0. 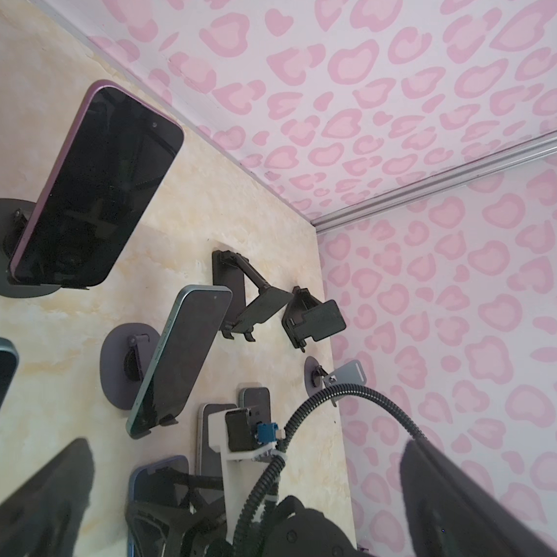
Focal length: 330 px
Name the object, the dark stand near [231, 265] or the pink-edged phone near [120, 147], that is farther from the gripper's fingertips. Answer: The dark stand.
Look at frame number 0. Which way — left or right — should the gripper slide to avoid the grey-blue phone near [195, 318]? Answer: Right.
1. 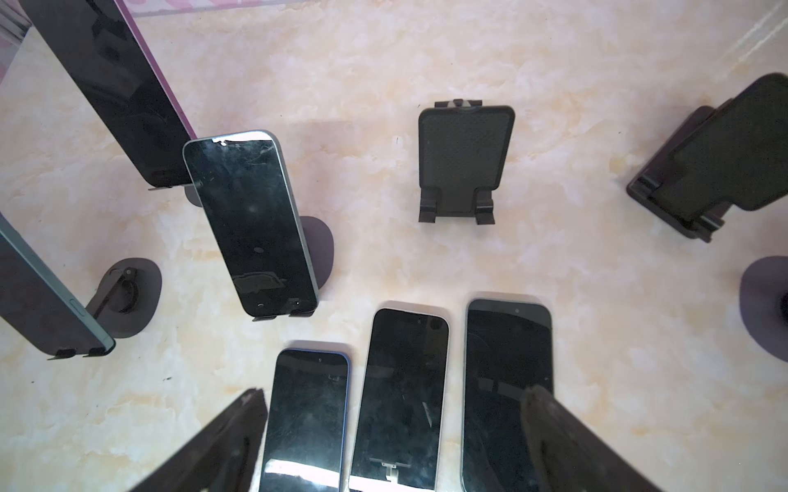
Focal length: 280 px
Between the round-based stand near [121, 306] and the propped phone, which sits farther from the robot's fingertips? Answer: The round-based stand.
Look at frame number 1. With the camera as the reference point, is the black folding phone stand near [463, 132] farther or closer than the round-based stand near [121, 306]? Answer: Closer.
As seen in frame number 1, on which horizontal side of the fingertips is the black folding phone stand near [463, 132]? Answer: Right.
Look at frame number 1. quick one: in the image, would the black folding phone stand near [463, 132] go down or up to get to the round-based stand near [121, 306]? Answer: Down.
